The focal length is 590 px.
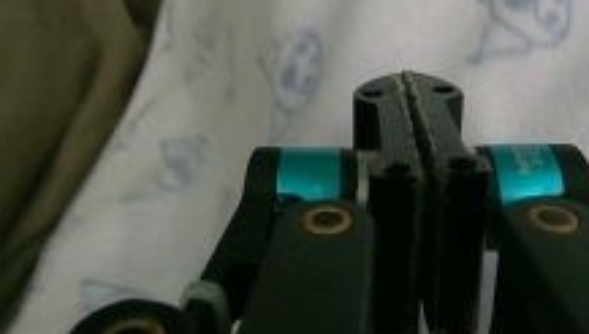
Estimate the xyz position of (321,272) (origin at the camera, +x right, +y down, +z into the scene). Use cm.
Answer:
(0.3, 1.1, 6.3)

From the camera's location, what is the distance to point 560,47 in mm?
117

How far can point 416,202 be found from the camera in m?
0.078

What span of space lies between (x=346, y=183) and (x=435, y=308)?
2.2cm

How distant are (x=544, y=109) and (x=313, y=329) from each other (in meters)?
0.079

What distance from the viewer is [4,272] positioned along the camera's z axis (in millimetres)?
231

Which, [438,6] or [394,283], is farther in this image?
[438,6]

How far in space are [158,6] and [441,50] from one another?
0.208 metres

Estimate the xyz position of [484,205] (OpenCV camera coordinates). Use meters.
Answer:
(0.025, 0.005, 0.077)

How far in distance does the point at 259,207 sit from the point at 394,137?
0.073 feet

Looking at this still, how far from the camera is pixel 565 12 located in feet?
0.392

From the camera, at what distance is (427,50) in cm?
12.6

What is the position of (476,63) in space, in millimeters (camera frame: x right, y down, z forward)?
(39, -22, 121)

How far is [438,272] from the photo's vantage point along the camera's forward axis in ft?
0.268

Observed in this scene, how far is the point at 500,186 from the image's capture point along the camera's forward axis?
79 mm

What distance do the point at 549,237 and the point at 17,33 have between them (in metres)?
0.224

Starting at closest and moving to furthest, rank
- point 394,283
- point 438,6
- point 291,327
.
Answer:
point 291,327
point 394,283
point 438,6

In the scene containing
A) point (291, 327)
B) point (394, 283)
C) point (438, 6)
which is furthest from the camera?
point (438, 6)

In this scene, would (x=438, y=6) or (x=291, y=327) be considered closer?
(x=291, y=327)

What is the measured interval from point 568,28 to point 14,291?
20.8cm

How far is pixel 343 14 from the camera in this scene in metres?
0.137

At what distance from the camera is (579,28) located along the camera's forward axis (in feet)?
0.385
